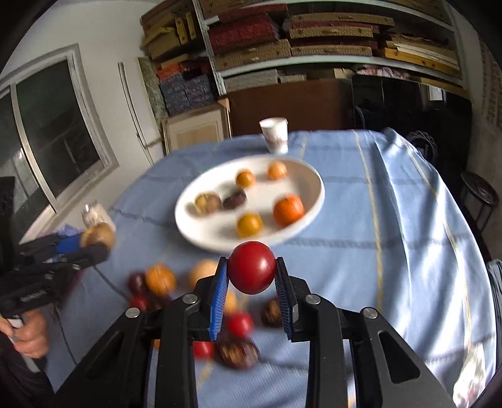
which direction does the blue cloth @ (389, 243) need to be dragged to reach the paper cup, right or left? left
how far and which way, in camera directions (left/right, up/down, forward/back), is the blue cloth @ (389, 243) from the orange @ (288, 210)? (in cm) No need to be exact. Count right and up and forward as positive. 14, -4, -4
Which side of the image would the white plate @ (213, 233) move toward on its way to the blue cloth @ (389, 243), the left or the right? right
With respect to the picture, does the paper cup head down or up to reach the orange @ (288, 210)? down
